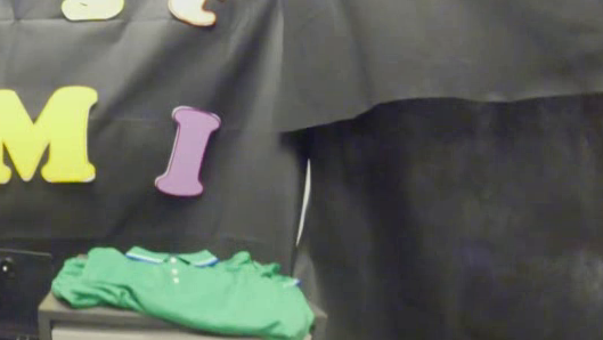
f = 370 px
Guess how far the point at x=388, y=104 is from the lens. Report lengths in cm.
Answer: 84.2 cm
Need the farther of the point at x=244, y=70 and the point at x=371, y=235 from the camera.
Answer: the point at x=244, y=70
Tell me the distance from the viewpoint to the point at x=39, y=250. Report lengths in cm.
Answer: 79.2 cm
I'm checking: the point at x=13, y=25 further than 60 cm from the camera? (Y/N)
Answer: Y
